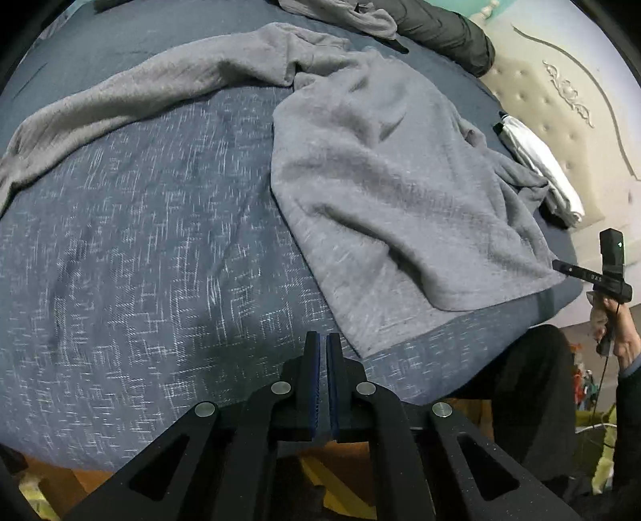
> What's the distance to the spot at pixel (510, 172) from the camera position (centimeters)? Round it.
Approx. 42 cm.
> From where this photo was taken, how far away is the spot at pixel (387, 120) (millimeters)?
Approx. 267 mm.
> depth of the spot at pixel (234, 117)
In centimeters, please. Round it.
Approx. 19 cm.
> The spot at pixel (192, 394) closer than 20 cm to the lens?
Yes.
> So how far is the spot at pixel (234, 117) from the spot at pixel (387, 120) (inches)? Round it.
Approx. 8 in.
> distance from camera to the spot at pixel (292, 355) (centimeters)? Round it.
Approx. 15 cm.
